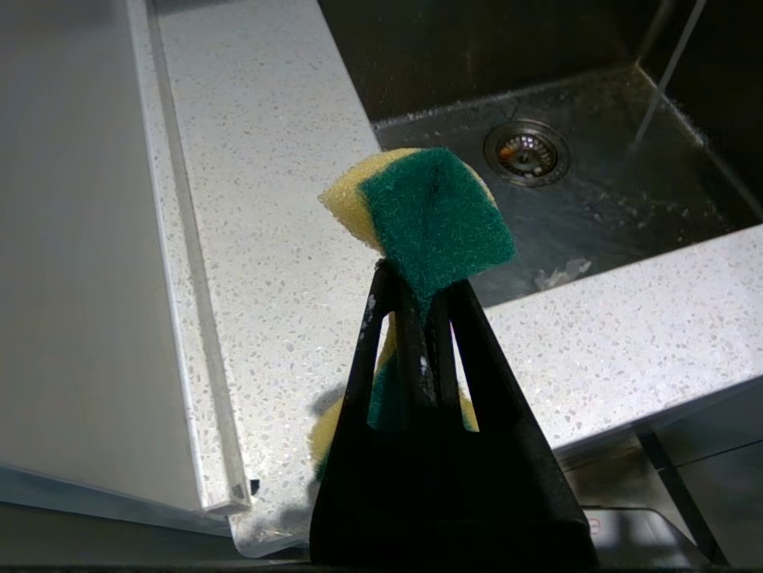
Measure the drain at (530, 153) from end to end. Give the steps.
True size ≈ 11.6 cm
Edges: (485, 153), (568, 153)
Apparent size = 568 - 485 = 83 px
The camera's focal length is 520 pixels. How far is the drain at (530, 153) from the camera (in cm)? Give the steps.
Distance = focal length * true size / apparent size = 520 * 11.6 / 83 = 72.7 cm
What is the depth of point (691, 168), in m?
0.697
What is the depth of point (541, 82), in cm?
75.9
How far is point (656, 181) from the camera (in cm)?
68.7
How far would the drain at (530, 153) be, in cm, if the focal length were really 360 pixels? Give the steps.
Distance = focal length * true size / apparent size = 360 * 11.6 / 83 = 50.3 cm
